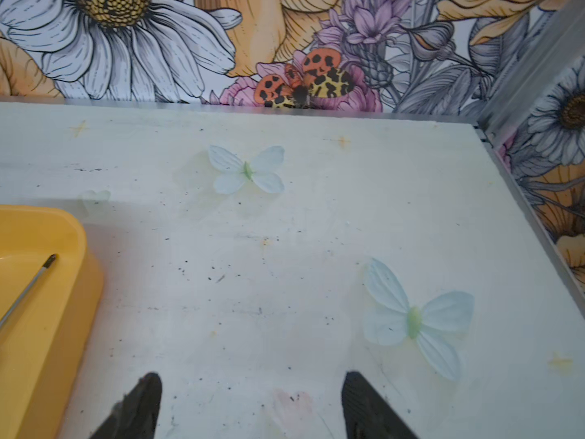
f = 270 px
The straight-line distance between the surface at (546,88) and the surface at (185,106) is 0.51 m.
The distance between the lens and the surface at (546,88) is 0.43 m.
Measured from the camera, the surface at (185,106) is 0.41 m away.
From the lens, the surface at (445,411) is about 0.24 m away.
